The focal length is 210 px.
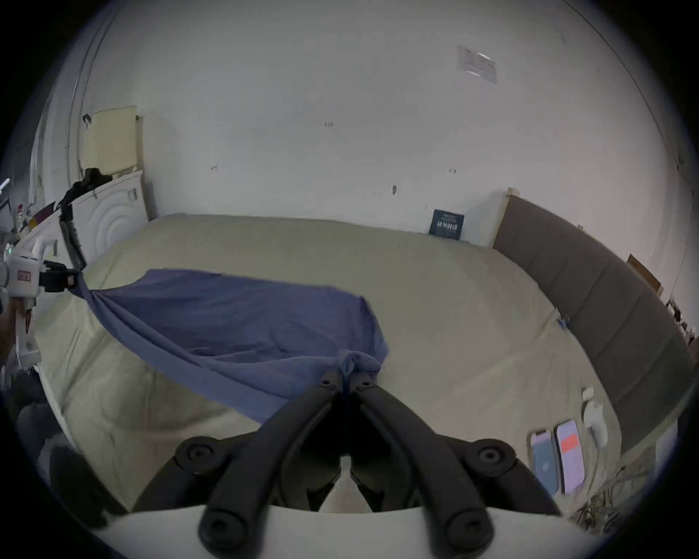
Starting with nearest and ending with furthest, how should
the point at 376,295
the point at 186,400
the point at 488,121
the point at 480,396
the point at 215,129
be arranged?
1. the point at 186,400
2. the point at 480,396
3. the point at 376,295
4. the point at 488,121
5. the point at 215,129

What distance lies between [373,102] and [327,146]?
30.4 cm

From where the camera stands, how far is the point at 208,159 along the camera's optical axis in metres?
0.853

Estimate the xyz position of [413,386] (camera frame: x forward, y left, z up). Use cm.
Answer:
(30.6, -10.7, -17.8)

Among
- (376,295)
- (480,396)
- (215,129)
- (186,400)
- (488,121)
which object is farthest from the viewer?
(215,129)

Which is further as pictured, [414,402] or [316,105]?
[316,105]

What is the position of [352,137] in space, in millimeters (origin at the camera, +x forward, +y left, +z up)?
(803, -16, 652)

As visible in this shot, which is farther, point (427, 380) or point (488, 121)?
point (488, 121)

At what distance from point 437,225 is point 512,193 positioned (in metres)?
0.462

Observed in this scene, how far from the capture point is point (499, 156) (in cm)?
75.5

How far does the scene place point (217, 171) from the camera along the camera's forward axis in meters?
0.896

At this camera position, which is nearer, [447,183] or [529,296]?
[529,296]

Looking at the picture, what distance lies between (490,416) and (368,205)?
3.144 feet

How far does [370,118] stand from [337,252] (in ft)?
2.150

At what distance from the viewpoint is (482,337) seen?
400 millimetres

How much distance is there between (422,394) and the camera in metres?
0.294

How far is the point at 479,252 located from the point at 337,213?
2.349 ft

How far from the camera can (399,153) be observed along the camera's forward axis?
83.1 cm

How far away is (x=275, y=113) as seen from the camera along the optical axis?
0.737m

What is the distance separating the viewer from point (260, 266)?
1.867 feet

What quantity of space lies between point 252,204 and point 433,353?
1.088 meters

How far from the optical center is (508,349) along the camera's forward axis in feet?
1.188

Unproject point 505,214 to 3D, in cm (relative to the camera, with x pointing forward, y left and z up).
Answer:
(82.9, -79.7, 33.4)
